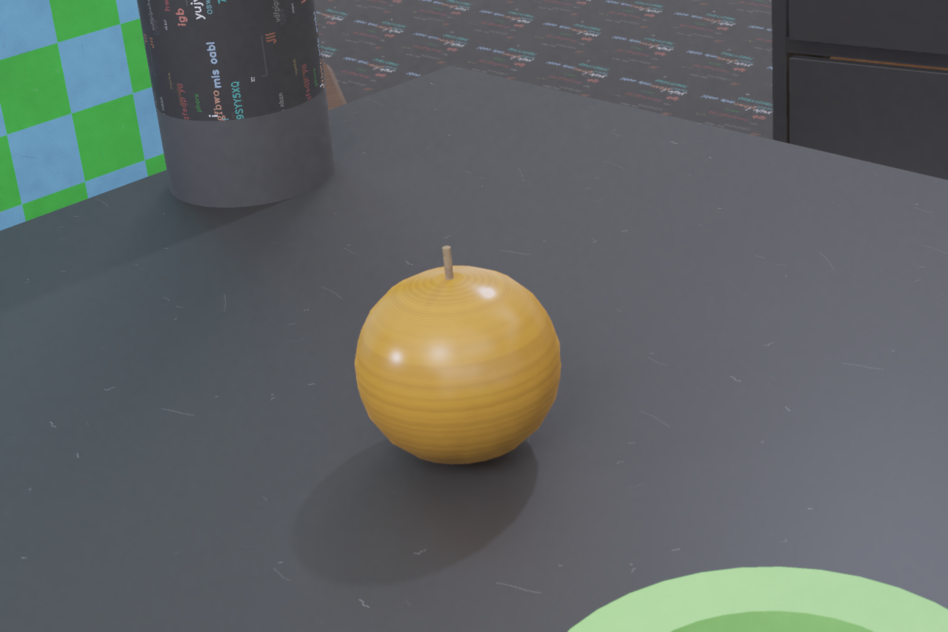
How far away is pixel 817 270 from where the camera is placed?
628 millimetres

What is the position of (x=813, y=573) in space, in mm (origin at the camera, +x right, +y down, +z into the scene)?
(83, 63, 414)

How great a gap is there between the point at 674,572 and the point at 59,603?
17.2cm

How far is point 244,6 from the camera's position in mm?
702

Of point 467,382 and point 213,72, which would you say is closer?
point 467,382

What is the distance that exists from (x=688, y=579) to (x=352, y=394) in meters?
0.19

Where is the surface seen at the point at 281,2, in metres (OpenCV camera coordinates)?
(-0.081, -0.132, 0.711)

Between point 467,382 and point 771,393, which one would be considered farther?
point 771,393

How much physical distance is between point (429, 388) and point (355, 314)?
0.468 feet

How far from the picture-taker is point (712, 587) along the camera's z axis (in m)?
0.41

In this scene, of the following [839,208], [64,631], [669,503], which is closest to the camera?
[64,631]

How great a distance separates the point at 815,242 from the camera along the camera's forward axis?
65.2cm

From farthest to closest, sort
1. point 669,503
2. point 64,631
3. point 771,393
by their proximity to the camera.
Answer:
point 771,393, point 669,503, point 64,631

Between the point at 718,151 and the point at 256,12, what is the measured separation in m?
0.21

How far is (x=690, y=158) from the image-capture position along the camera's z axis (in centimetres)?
74.4

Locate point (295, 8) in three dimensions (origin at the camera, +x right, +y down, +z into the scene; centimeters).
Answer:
(-7.6, -13.1, 71.8)

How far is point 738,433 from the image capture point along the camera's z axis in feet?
1.73

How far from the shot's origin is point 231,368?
0.60 m

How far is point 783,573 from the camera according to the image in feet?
1.36

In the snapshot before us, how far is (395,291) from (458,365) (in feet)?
0.12

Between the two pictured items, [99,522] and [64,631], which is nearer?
[64,631]

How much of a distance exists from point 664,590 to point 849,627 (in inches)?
1.78

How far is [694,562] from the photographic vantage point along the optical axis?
46.5 cm
